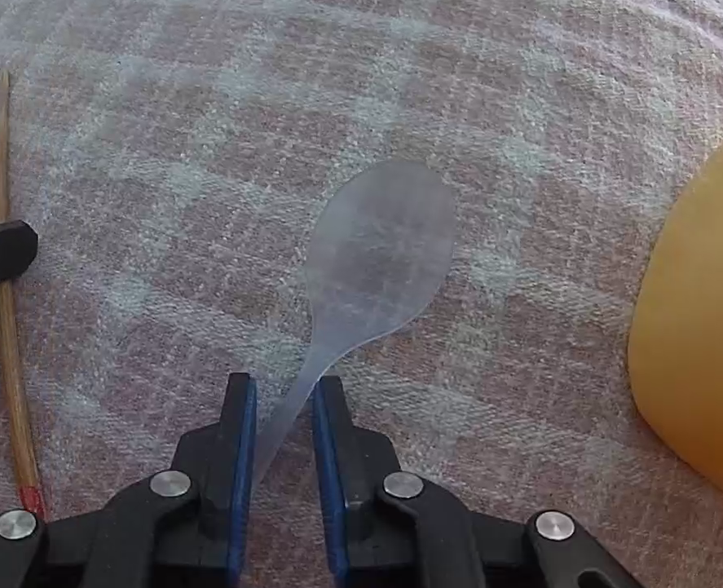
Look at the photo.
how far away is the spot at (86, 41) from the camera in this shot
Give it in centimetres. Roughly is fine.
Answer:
17 cm.
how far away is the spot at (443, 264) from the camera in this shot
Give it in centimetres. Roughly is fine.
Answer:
14 cm.
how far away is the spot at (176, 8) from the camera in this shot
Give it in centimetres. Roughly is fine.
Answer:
17 cm.
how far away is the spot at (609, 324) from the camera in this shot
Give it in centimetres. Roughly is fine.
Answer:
13 cm.
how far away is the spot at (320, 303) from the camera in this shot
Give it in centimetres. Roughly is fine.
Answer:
14 cm.
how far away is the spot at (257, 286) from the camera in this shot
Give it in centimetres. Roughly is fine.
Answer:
14 cm.
